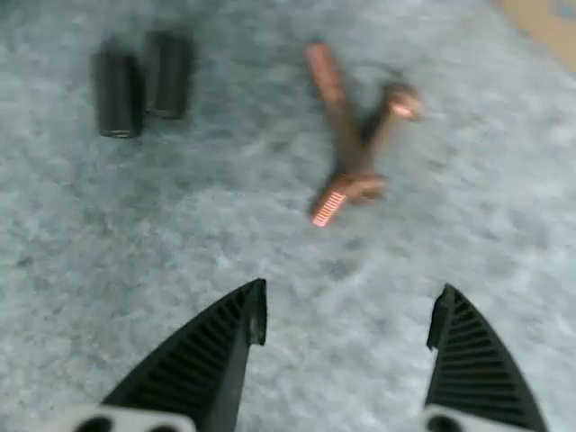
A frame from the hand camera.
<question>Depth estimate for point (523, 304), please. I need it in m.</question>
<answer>Around 0.195 meters.</answer>
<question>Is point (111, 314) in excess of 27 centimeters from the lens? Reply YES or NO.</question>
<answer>NO.</answer>
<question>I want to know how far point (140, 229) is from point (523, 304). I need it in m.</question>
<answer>Around 0.184 meters.</answer>
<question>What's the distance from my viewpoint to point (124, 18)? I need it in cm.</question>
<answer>Around 18.4 centimeters.</answer>
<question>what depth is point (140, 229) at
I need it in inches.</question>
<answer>Around 7.4 inches.</answer>
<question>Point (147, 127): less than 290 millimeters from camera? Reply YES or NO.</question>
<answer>YES.</answer>
